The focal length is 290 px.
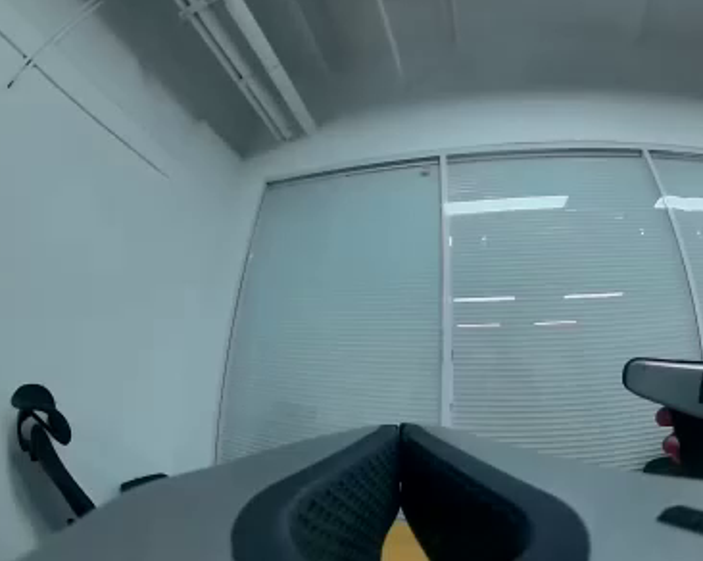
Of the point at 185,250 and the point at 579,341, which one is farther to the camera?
the point at 185,250

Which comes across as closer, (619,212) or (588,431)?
(588,431)

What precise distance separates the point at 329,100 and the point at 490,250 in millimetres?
1669

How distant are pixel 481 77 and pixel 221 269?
7.043 feet

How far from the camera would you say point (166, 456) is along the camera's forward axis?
1329mm

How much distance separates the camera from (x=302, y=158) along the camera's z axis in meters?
1.87

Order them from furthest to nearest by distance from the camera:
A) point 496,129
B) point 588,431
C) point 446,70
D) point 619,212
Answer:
point 446,70
point 496,129
point 619,212
point 588,431

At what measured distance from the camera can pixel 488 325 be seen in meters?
1.15

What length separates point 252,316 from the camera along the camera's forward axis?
1595 mm

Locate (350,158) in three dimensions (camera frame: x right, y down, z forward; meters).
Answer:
(-0.019, -0.756, 1.731)

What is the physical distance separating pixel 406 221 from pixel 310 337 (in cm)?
76.4

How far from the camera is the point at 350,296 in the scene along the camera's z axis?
1.43 metres

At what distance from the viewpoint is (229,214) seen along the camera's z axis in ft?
6.30

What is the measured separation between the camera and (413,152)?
61.81 inches

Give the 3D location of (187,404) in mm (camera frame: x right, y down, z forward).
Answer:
(-936, 680, 1484)

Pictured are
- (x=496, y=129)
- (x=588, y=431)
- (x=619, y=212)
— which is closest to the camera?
(x=588, y=431)

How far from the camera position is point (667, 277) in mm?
895

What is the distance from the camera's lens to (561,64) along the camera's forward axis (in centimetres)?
148.8

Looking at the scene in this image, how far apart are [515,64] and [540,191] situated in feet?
3.89

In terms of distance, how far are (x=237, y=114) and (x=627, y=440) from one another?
2.99m

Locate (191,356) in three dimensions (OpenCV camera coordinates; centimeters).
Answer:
(-93.7, 43.0, 158.8)

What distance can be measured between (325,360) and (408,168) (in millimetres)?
1143

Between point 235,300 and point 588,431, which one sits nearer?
point 588,431
